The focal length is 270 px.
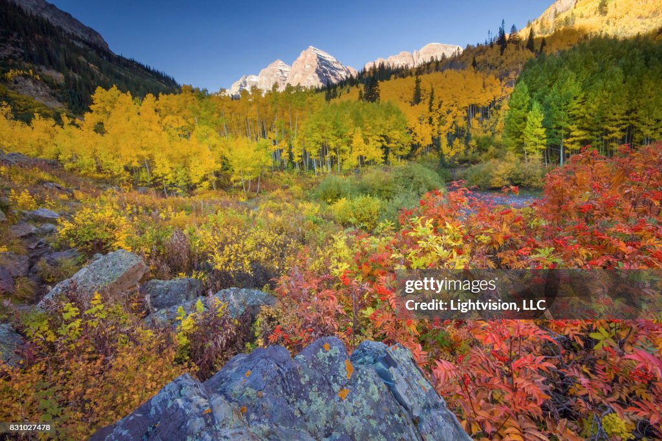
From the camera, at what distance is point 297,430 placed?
1.67 meters

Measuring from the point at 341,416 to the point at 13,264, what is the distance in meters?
7.83

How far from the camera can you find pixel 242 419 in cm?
159

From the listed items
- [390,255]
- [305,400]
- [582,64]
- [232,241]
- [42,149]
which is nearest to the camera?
[305,400]

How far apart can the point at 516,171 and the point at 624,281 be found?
2889 cm

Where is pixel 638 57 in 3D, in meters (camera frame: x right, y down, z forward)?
(46.01, -24.34, 40.88)

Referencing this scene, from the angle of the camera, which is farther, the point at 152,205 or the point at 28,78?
the point at 28,78

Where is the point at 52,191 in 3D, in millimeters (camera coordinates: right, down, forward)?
(-12235, -1290, 11977)

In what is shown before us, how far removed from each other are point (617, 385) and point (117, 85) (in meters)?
102

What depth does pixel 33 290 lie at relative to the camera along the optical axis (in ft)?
17.5

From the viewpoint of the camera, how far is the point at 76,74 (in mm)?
73250

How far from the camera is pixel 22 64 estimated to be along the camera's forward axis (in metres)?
66.1

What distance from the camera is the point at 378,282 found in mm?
3768

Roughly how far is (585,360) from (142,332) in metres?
5.26

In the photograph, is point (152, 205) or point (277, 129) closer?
point (152, 205)

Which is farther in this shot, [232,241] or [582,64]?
[582,64]

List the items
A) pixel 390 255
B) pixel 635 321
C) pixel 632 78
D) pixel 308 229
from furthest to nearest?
pixel 632 78, pixel 308 229, pixel 390 255, pixel 635 321

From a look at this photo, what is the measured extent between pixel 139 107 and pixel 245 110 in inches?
559

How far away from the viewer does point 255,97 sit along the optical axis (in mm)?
41562

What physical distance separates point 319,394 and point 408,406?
642 millimetres

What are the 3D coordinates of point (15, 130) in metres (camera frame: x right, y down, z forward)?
(-29.00, -8.24, 25.12)

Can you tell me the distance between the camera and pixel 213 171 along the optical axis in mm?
24641

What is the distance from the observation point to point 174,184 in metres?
23.7
